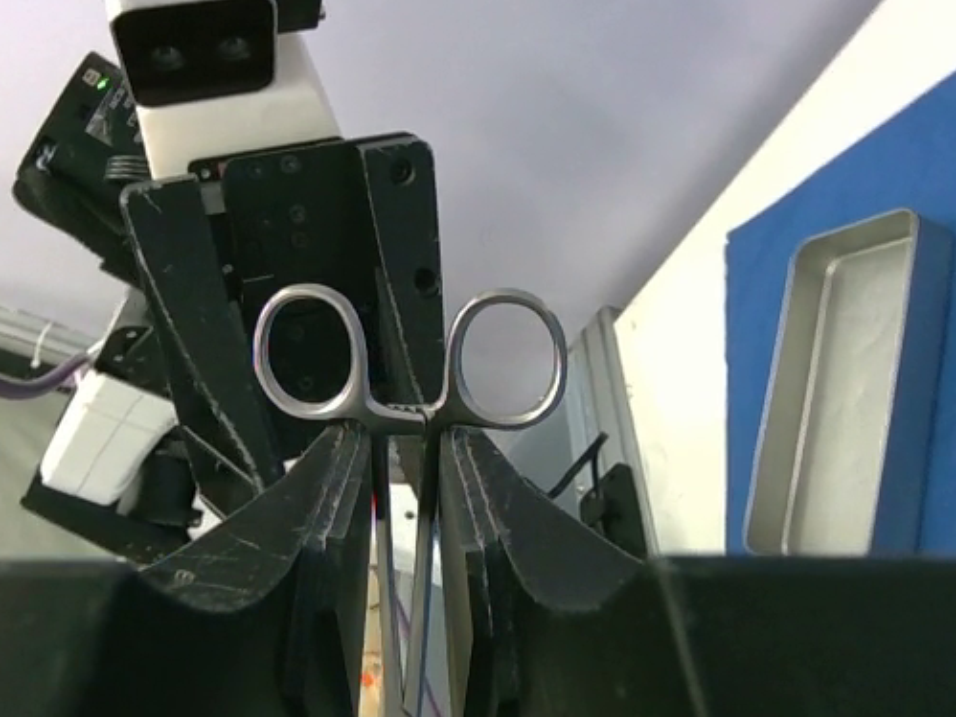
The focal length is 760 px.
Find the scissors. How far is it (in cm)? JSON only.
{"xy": [426, 420], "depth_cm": 13.8}
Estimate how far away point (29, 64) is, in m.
0.616
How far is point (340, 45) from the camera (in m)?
0.618
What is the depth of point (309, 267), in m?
0.231
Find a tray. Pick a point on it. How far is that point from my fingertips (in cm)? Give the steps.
Where the fingertips would meet: at (393, 426), depth ≈ 14.9 cm
Tray: at (843, 439), depth ≈ 42.8 cm
Forward = object depth − fingertip depth = 42.8 − 14.9 = 27.9 cm
Right of the fingertips ≈ 25.3 cm
Down from the fingertips ≈ 4.4 cm
Straight-line distance = √(forward² + right² + down²) = √(27.9² + 25.3² + 4.4²) = 37.9 cm
